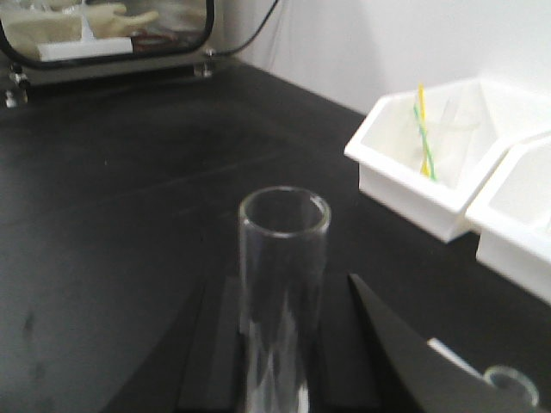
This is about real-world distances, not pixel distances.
I'm wondering how far the point at (216,144) is from the point at (419,389). Round it. Somewhere around 26 in.
What's the z-distance of the point at (239,288) from the camera? Round it. It's about 4 in away.
Find the distance between the point at (527,337) and the point at (399,208). Round it. About 7 in, straight-line.
The point at (433,384) is how far from the point at (239,288)? Round it. Estimated: 2 in.
Which one is deeper in the image, the point at (216,144) or the point at (433,384)? the point at (216,144)
